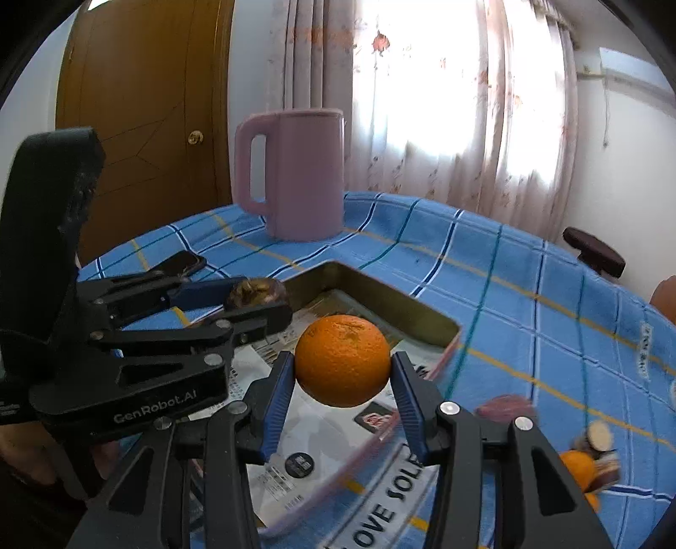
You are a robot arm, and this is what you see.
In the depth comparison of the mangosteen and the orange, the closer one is the orange.
